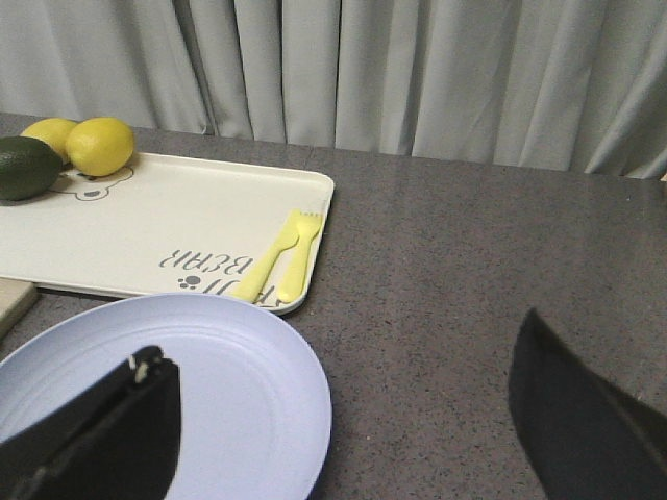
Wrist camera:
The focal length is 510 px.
Which way is the plate at (255, 396) from the fingertips, left or right, and how far? left 5.7 centimetres
Moving forward 10 centimetres along where it's aimed, does the hand stay short of the plate at (255, 396)? yes
